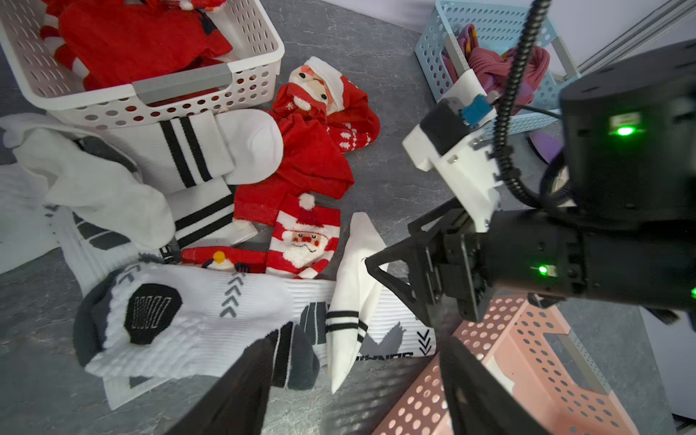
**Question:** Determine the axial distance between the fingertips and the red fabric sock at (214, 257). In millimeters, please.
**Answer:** 140 millimeters.

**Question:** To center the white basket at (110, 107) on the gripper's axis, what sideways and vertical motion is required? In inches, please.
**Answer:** Left 8 inches; up 3 inches.

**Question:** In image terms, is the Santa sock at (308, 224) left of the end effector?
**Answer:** Yes.

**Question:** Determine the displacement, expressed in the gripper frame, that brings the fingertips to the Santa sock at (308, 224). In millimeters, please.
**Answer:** Left 52 millimeters; down 56 millimeters; forward 198 millimeters.

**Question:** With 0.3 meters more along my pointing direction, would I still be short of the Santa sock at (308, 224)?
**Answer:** No.

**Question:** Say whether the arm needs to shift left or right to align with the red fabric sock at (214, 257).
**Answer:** Left.

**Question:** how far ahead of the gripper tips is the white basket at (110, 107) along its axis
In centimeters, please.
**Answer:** 17 centimeters.

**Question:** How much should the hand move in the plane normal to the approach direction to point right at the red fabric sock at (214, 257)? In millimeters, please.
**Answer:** Left 139 millimeters; down 60 millimeters.

